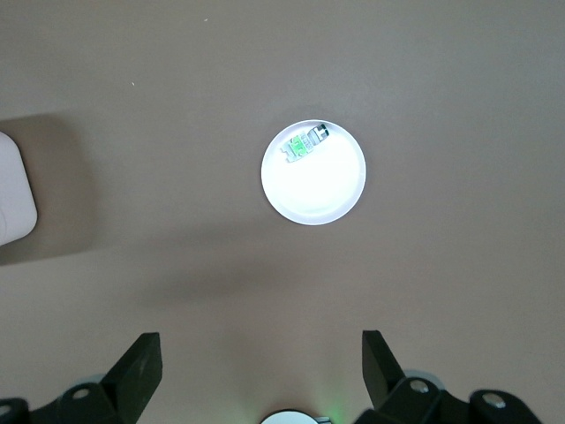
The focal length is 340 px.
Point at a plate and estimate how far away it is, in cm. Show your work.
Pixel: (312, 190)
Edges: (261, 172), (365, 172)
Size in the image = 365 − 261 = 104 px
True size ≈ 18.4 cm
Distance = focal length × true size / size in the image = 340 × 18.4 / 104 = 60.2 cm
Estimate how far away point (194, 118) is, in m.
0.604
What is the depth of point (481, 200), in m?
0.625
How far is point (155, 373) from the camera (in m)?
0.144
